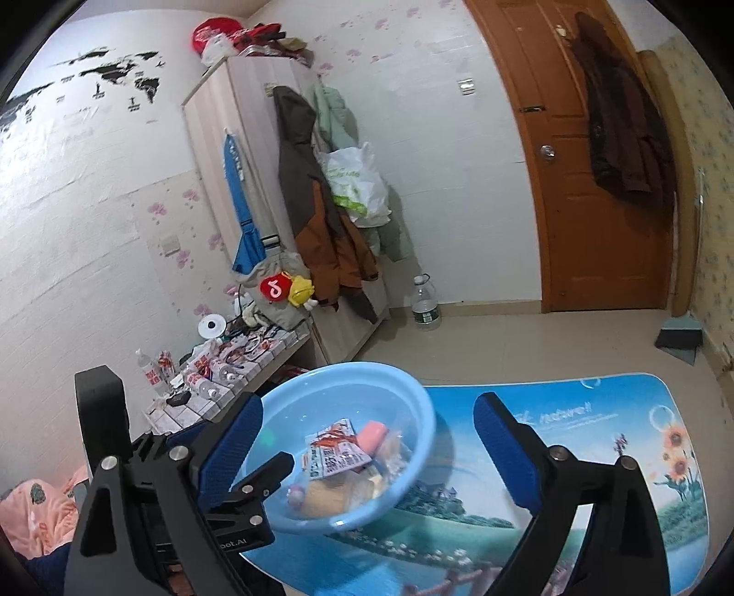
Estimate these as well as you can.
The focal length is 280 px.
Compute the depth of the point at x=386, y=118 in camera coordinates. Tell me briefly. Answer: 4.3 ft or so.
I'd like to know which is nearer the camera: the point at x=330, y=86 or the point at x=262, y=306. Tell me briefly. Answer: The point at x=262, y=306 is in front.
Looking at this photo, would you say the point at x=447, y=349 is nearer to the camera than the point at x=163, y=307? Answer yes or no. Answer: no
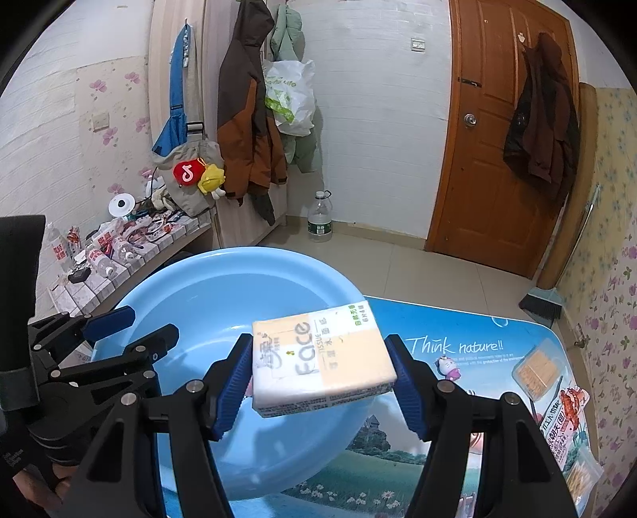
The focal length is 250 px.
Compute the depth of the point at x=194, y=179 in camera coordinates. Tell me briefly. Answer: 2.6 ft or so.
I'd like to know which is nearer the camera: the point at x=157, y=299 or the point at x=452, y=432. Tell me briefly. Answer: The point at x=452, y=432 is in front.
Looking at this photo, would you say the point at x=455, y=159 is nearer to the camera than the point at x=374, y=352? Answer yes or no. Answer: no
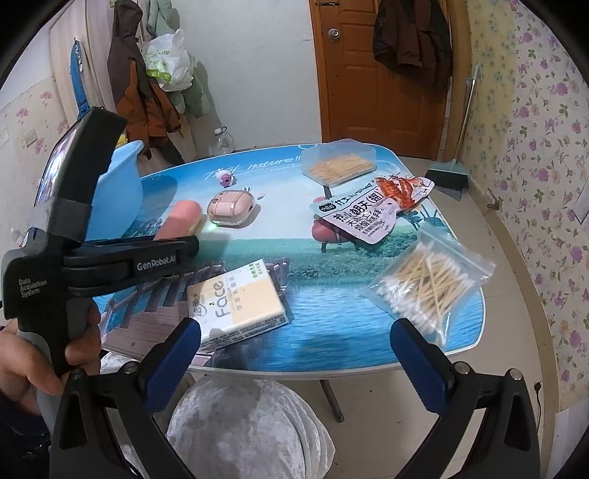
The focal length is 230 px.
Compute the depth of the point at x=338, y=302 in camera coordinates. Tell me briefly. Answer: 0.5 ft or so.
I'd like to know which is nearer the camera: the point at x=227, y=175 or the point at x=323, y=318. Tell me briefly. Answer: The point at x=323, y=318 is in front.
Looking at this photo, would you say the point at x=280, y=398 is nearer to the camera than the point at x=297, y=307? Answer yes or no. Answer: no
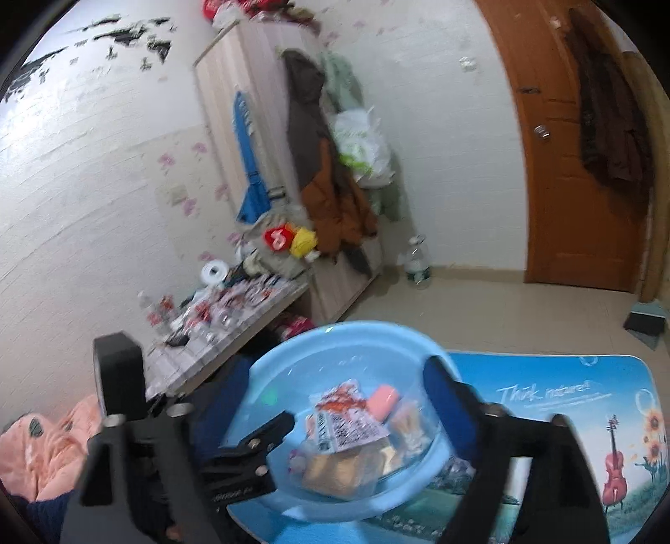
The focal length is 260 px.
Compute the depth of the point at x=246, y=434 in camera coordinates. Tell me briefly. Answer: 0.8 ft or so.
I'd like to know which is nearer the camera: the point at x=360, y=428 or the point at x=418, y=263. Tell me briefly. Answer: The point at x=360, y=428 is in front.
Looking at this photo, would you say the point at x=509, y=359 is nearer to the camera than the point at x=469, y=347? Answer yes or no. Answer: yes
